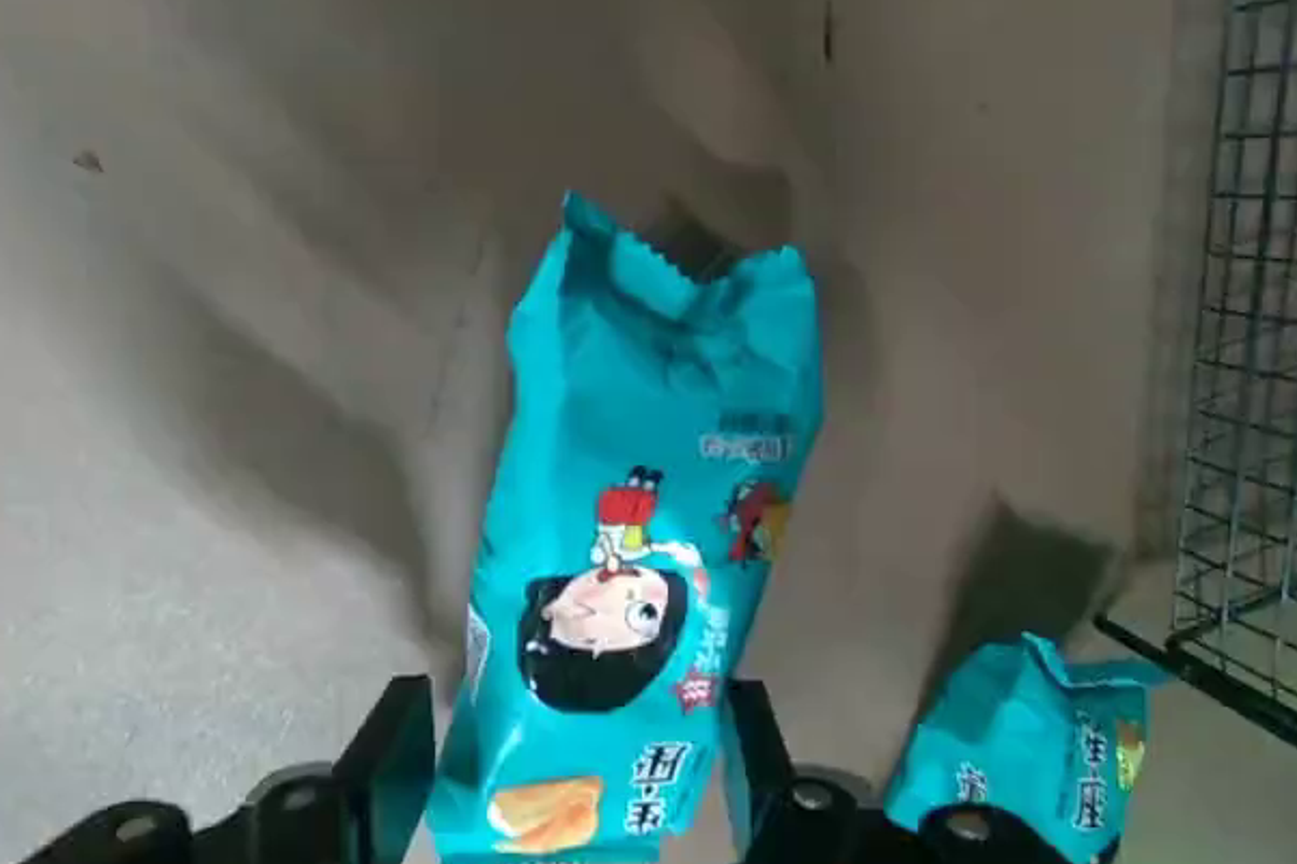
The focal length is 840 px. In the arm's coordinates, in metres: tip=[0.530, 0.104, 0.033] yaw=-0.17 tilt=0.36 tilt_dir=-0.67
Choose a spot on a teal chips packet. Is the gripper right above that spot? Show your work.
Teal chips packet: at (647, 554)
Where the gripper would land: (581, 709)
Gap right in the image ≈ 0.007 m
Gap up in the image ≈ 0.038 m
Image right, in the arm's axes = (cos(yaw), sin(yaw)) = (cos(-0.17), sin(-0.17)) = (0.986, -0.169)
Image up, in the arm's axes = (-sin(yaw), cos(yaw)) = (0.169, 0.986)
Move = gap right × image right + gap up × image up = 0.007 × (0.986, -0.169) + 0.038 × (0.169, 0.986) = (0.013, 0.036) m
Goal = tip + move = (0.530, 0.104) + (0.013, 0.036) = (0.543, 0.140) m
Length of the move = √(0.013² + 0.036²) = 0.038 m
Lined up (within 0.02 m)? 0.038 ≥ 0.02, so no
